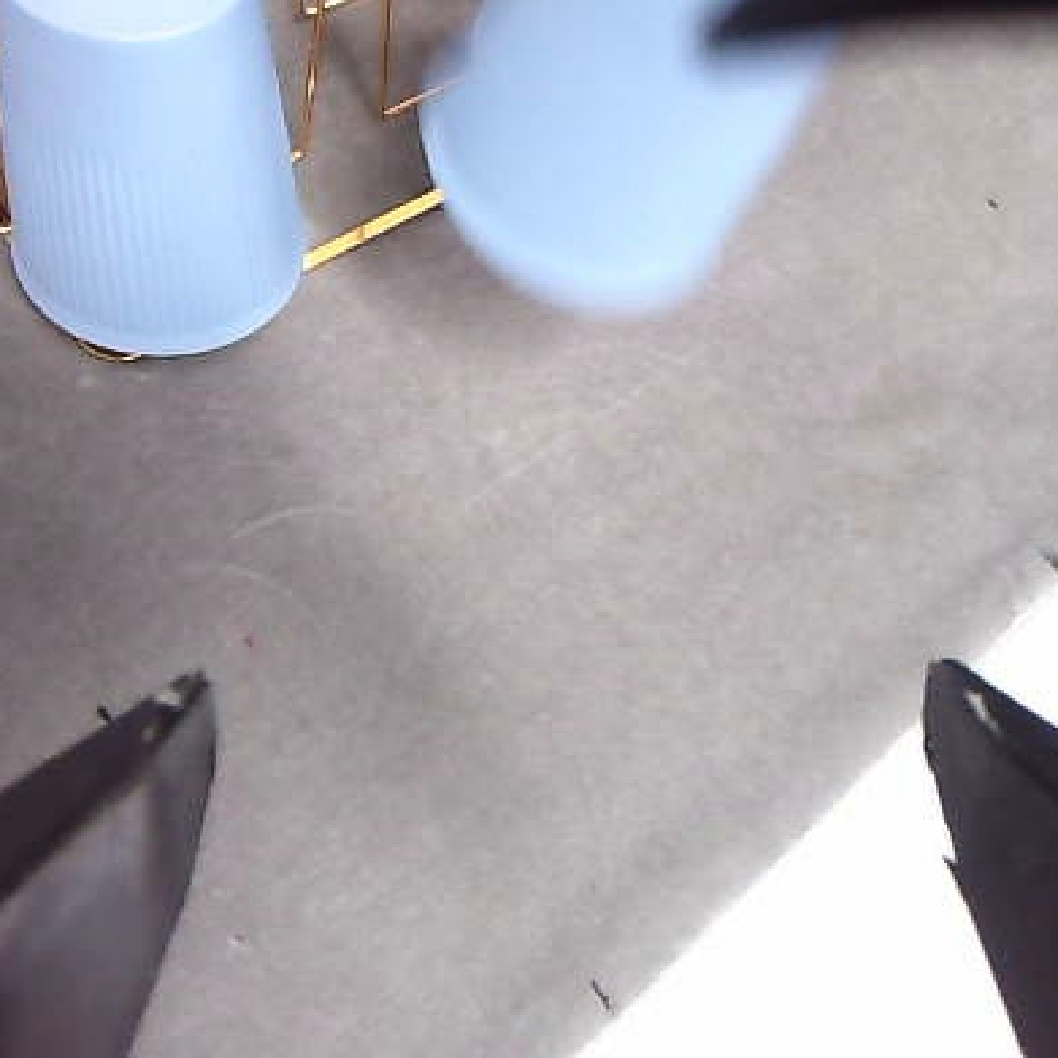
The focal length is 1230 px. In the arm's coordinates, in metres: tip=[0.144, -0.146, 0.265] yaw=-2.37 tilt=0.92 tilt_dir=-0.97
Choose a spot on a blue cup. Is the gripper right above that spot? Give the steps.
Blue cup: pixel (158, 231)
Where the gripper would land: (390, 987)
Error right in the image: about -0.077 m
Error up in the image: about 0.160 m
Image right, in the arm's axes = (cos(yaw), sin(yaw)) = (cos(-2.37), sin(-2.37)) = (-0.717, -0.697)
Image up, in the arm's axes = (-sin(yaw), cos(yaw)) = (0.697, -0.717)
Move = error right * image right + error up * image up = -0.077 * (-0.717, -0.697) + 0.160 * (0.697, -0.717) = (0.167, -0.061) m
New position = tip + move = (0.144, -0.146) + (0.167, -0.061) = (0.311, -0.207) m
Distance to move = sqrt(0.167^2 + (-0.061)^2) = 0.178 m
Lined up (within 0.02 m)? 0.178 >= 0.02, so no
